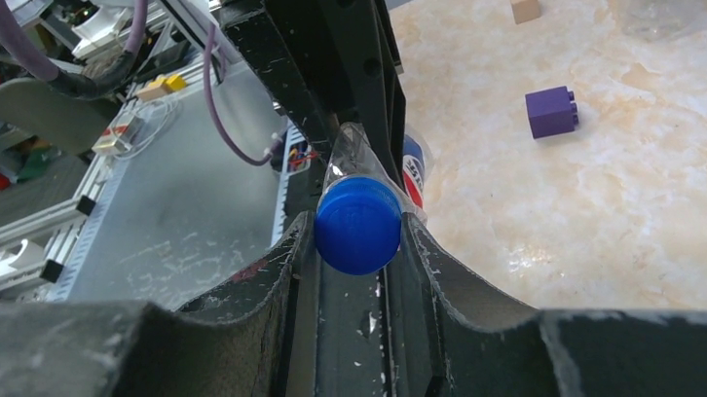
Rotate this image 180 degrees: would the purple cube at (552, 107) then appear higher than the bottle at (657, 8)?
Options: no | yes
yes
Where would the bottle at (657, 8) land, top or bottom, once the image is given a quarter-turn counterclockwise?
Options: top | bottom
top
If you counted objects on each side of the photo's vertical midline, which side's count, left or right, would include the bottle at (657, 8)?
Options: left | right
right
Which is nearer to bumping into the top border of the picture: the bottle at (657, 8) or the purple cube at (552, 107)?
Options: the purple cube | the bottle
the bottle
